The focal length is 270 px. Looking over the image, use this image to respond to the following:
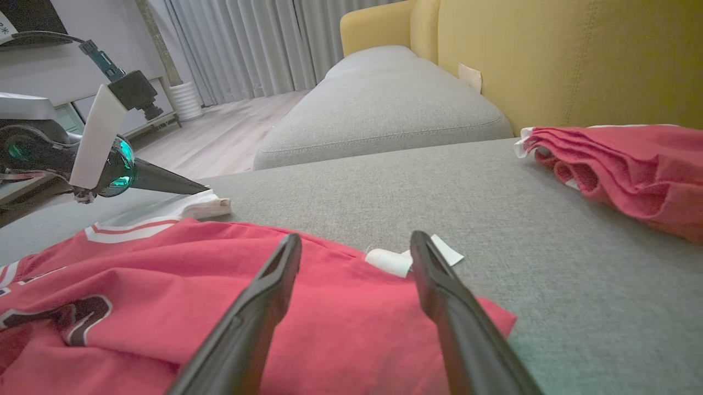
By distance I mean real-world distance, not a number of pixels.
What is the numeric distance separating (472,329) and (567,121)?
527 mm

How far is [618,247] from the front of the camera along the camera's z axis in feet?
0.509

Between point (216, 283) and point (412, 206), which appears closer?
point (216, 283)

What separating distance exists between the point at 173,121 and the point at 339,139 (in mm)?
3259

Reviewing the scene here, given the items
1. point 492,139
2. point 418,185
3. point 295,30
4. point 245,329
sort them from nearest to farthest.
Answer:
point 245,329 → point 418,185 → point 492,139 → point 295,30

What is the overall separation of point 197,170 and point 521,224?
1.746m

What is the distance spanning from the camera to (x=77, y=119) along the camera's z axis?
1.767 meters

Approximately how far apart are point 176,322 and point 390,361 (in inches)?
3.54

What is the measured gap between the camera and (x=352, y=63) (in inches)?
62.86

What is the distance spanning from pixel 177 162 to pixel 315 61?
2.354 metres

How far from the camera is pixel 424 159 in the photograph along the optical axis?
30.9 cm

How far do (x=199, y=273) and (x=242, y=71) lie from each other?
4066 millimetres

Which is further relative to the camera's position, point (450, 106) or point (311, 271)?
point (450, 106)

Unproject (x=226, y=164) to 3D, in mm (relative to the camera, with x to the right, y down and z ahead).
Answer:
(-730, -320, 1568)

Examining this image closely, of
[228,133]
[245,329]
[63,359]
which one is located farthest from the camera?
[228,133]

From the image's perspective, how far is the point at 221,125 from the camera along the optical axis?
8.319 ft

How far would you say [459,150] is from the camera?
0.318 m

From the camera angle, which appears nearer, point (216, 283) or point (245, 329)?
point (245, 329)

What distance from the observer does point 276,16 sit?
309.6cm

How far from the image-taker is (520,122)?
20.91 inches

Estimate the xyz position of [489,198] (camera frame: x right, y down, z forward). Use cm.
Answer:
(10.9, -1.6, 21.3)

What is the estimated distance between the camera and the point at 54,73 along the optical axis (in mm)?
1863

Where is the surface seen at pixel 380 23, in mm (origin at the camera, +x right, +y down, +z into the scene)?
(253, -1702, 2318)
